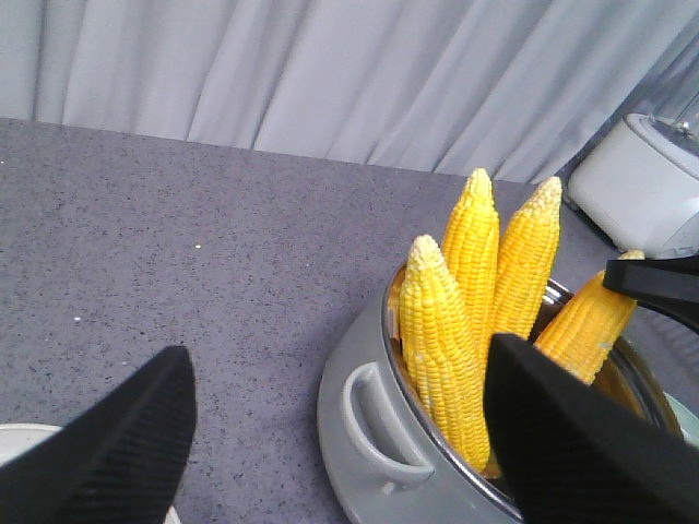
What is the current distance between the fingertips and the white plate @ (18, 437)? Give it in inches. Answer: 11.3
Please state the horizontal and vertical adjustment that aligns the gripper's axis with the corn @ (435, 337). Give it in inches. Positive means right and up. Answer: [2.4, -4.0]
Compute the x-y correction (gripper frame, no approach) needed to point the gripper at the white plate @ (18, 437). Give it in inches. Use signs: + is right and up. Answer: [-7.2, -6.0]
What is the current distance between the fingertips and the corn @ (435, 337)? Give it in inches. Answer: 8.4
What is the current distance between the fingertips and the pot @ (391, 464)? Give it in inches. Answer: 7.7
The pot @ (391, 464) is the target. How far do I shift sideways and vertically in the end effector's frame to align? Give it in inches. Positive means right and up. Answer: [1.2, -5.8]
